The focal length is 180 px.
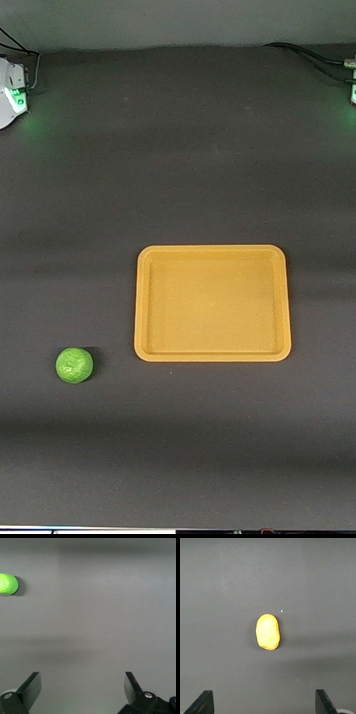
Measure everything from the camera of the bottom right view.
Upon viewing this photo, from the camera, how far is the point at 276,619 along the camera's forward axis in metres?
0.48

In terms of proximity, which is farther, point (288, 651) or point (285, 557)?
point (288, 651)

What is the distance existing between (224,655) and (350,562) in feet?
1.39

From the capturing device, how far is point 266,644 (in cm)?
44.0

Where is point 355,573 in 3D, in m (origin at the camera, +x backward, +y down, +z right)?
(-0.453, -0.138, 0.229)

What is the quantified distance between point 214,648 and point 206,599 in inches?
5.40

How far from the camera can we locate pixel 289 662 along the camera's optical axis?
494 millimetres

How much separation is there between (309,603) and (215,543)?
0.29 meters

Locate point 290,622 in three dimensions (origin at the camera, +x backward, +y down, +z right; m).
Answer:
(-0.479, -0.008, 0.062)

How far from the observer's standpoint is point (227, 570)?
0.47 metres

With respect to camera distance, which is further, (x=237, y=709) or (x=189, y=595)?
(x=237, y=709)

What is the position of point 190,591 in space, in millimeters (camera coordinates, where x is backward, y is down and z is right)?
(-479, -92, -208)

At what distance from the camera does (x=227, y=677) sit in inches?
19.99

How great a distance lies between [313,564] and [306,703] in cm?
39.5

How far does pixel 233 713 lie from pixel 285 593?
0.39 m

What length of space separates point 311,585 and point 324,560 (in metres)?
0.07

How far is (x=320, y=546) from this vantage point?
44.9 cm

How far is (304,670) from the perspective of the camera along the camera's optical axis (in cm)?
49.5

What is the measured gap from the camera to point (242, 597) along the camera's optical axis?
47.6 centimetres

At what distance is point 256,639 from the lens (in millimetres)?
490

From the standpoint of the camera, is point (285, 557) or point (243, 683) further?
point (243, 683)
